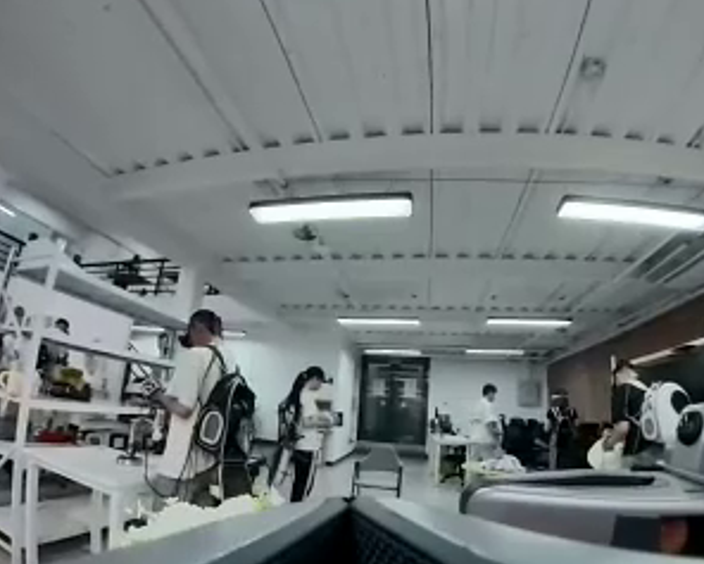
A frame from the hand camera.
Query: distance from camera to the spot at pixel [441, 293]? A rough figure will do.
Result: ~485 cm.
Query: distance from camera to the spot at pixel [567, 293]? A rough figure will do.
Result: ~456 cm.
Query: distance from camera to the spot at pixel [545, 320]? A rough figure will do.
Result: ~454 cm.
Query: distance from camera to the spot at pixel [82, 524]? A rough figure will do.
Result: ~183 cm.
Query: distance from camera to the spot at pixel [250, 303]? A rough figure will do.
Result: ~485 cm.
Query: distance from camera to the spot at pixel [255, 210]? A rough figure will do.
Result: ~260 cm.
